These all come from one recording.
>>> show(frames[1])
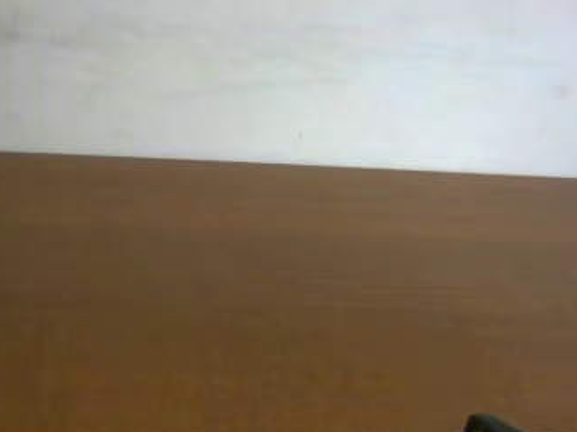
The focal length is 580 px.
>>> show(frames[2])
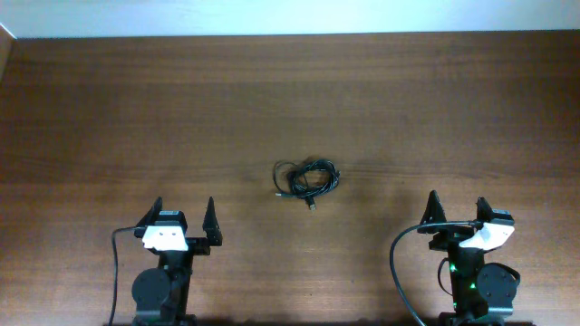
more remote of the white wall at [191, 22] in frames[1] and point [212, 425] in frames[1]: the white wall at [191, 22] in frames[1]
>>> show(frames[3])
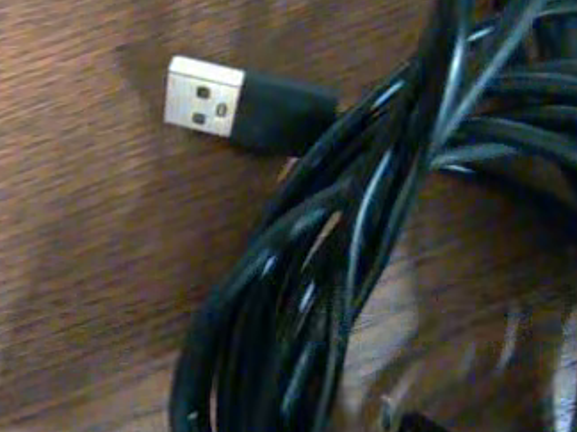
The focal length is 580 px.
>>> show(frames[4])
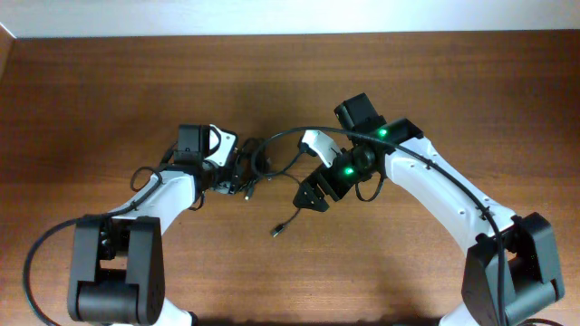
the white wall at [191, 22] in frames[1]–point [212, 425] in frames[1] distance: 39.7 cm
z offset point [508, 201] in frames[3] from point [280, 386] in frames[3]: 2.3 cm
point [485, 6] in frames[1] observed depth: 60.3 cm
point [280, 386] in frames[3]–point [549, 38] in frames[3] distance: 7.9 cm
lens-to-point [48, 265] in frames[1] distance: 41.3 cm
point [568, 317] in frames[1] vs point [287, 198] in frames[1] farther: point [287, 198] in frames[1]
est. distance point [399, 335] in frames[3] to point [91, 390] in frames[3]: 5.9 cm
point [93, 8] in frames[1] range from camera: 53.7 cm
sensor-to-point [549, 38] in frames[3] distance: 11.4 cm
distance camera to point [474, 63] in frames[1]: 62.9 cm
